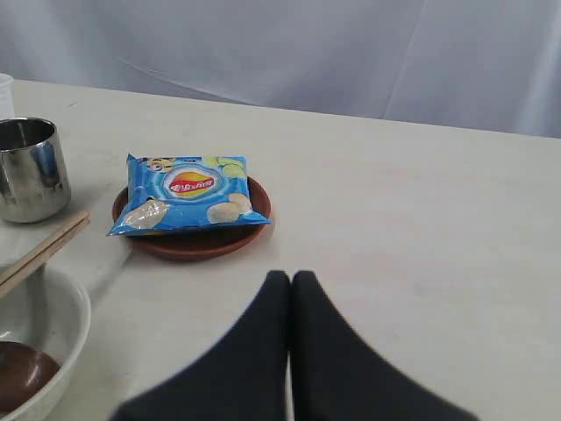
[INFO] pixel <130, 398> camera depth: 27cm
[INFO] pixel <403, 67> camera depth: 85cm
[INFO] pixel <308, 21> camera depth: 85cm
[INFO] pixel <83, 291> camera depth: 28cm
